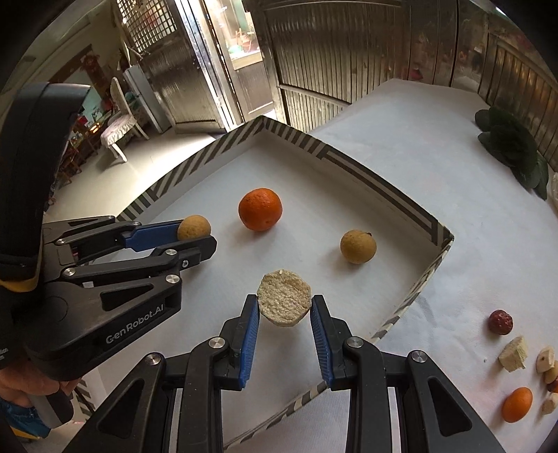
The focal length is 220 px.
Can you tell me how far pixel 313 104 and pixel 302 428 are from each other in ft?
3.28

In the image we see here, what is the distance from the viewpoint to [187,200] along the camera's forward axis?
21.0 cm

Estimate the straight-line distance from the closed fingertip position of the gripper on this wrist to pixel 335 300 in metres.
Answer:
0.04

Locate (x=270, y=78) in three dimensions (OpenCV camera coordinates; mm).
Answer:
(-49, -827, 818)

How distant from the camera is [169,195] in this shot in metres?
0.20

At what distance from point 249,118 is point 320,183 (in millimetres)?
1946

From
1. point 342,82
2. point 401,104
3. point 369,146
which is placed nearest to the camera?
point 369,146

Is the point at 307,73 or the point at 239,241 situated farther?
the point at 307,73

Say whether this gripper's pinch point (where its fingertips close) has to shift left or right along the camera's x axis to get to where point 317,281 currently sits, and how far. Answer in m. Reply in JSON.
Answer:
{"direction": "right", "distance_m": 0.025}

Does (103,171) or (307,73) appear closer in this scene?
(307,73)

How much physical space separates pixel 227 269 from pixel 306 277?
6.2 centimetres

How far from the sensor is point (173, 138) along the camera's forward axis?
6.282 ft

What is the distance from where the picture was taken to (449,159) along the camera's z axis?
18.4 centimetres

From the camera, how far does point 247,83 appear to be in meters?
1.45

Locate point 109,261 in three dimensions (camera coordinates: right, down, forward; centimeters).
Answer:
(-19.5, 1.6, 18.7)

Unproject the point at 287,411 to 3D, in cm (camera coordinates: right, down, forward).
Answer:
(0.3, 8.4, 8.6)

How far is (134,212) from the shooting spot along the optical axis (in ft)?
0.61

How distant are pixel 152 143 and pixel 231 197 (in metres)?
2.60

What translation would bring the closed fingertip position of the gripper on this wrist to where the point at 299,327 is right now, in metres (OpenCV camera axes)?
(0.012, 0.017, 0.007)

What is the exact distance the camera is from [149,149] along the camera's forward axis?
1945 millimetres

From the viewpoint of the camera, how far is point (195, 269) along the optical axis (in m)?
0.17

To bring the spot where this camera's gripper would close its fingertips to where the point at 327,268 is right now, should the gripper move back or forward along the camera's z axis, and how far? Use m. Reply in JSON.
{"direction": "forward", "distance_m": 0.022}

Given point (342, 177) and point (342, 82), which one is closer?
point (342, 177)

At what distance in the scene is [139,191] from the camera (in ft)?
5.18

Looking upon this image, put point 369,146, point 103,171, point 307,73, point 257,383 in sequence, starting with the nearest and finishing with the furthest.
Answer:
1. point 257,383
2. point 369,146
3. point 307,73
4. point 103,171

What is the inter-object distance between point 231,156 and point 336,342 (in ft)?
0.71

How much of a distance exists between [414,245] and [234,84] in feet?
6.23
